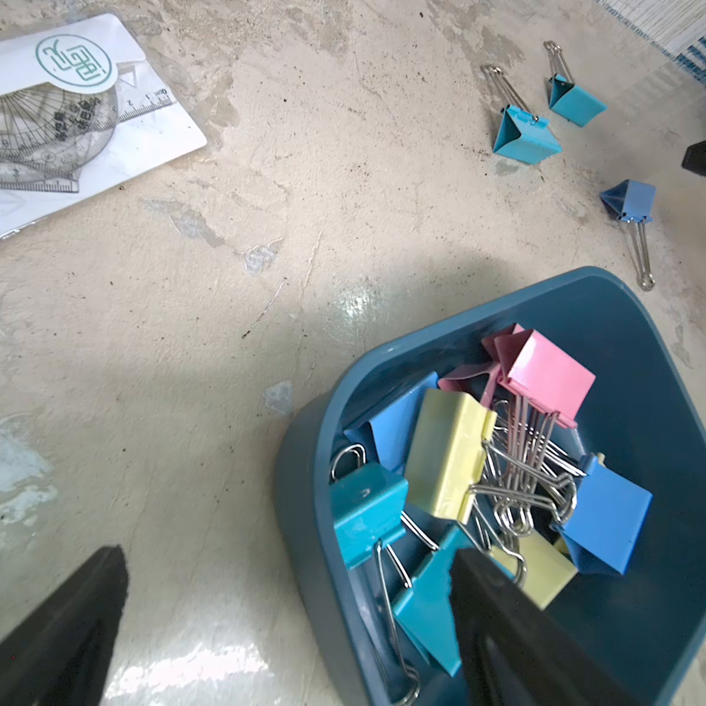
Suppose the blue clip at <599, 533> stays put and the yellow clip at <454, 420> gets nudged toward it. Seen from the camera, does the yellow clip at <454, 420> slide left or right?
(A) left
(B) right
(B)

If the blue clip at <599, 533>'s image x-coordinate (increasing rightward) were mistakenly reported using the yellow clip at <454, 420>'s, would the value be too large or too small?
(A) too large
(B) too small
(B)

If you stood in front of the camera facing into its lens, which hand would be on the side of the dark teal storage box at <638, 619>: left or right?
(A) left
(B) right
(A)

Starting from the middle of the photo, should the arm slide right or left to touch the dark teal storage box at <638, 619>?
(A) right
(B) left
(A)

